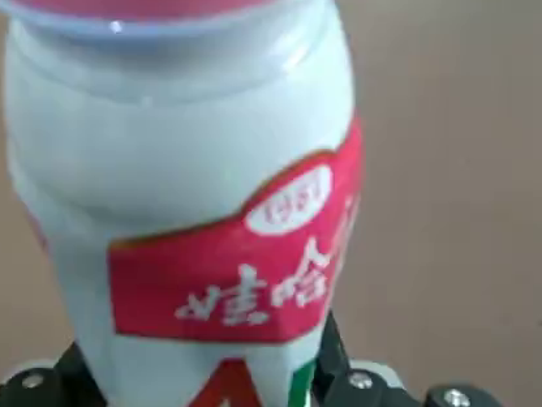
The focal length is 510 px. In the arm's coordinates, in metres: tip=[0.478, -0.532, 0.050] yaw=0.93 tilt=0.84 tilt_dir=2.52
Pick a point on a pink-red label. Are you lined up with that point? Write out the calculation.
Pink-red label: at (241, 264)
Spot straight below the gripper: (226, 384)
Gap right in the picture ≈ 0.012 m
Gap up in the picture ≈ -0.031 m (measured in the arm's xy plane; from this camera angle, the point appears above the landing spot)
Picture right, in the arm's axes = (cos(yaw), sin(yaw)) = (cos(0.93), sin(0.93)) = (0.598, 0.802)
Picture up, in the arm's axes = (-sin(yaw), cos(yaw)) = (-0.802, 0.598)
Move = gap right × picture right + gap up × picture up = 0.012 × (0.598, 0.802) + (-0.031) × (-0.802, 0.598) = (0.032, -0.009) m
New position = tip + move = (0.478, -0.532) + (0.032, -0.009) = (0.510, -0.541) m
Distance to move = √(0.032² + (-0.009)²) = 0.033 m
Lined up (within 0.02 m)? 0.033 ≥ 0.02, so no
